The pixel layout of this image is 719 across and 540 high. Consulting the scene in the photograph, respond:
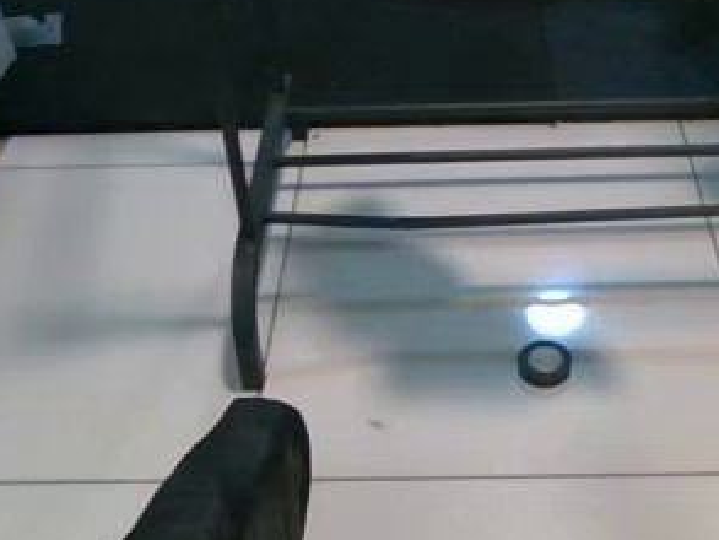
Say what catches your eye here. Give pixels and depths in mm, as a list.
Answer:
- tape roll [543,366]: 1077 mm

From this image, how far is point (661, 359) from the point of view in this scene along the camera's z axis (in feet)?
3.54

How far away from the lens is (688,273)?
1.18 meters

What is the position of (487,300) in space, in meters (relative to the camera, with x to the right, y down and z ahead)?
(0.153, 0.039, 1.177)

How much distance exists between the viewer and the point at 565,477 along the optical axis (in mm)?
977

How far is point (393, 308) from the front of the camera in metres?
1.19

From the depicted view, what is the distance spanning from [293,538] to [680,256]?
1173 mm

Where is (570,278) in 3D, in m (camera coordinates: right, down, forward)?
(0.257, 0.012, 1.191)

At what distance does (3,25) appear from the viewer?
1.39m

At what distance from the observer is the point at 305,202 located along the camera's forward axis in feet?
4.45

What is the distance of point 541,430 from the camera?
1.02m

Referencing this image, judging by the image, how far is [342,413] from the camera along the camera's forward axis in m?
1.07
